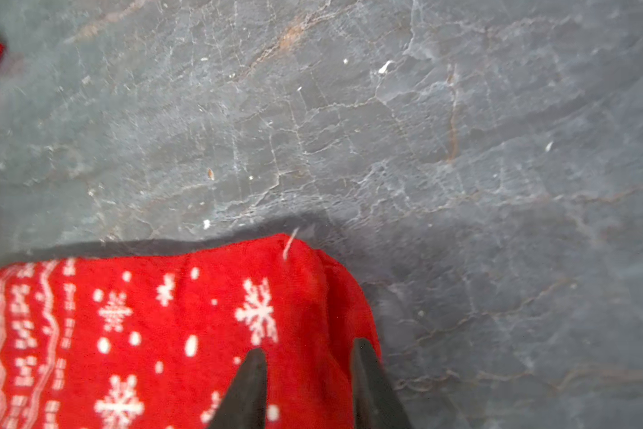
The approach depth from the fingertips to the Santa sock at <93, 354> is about 35 mm.
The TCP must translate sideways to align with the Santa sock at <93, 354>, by 102 mm left.
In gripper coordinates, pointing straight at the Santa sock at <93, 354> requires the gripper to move down.
